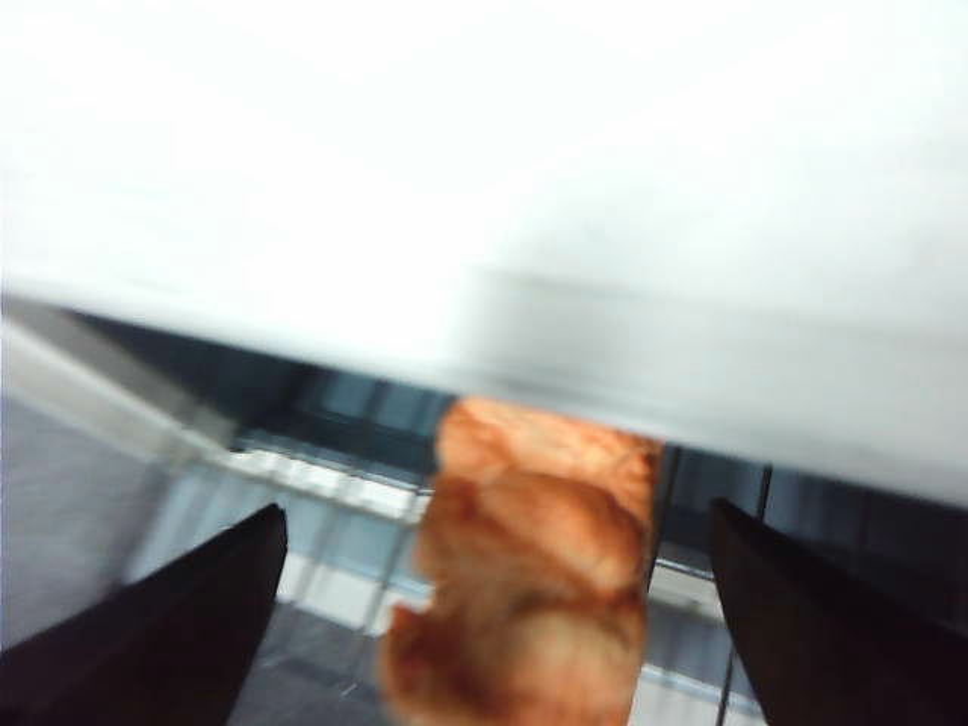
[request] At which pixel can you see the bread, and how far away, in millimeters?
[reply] x=531, y=592, 91 mm
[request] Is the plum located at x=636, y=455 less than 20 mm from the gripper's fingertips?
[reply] plum not visible
